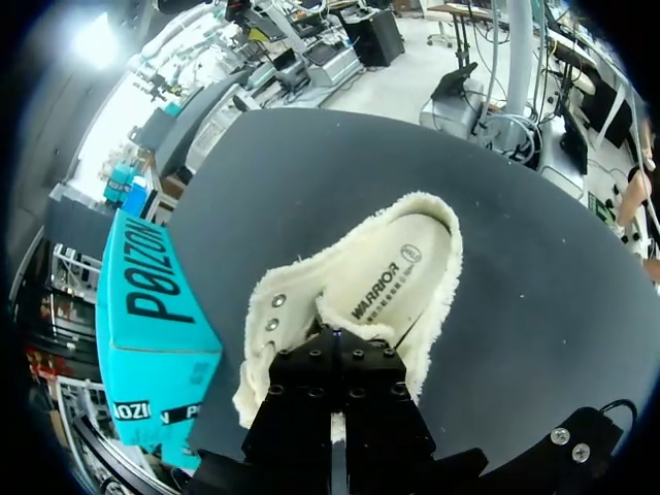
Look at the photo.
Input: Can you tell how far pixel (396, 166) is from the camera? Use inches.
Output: 8.5 in.
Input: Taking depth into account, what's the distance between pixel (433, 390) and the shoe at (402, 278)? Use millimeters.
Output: 102 mm.
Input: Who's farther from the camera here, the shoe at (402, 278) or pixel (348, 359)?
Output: The shoe at (402, 278).
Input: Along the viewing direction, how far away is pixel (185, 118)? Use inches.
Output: 38.9 in.
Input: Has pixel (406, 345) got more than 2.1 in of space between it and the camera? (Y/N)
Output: Y.
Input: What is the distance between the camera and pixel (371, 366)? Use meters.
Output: 0.077 m.
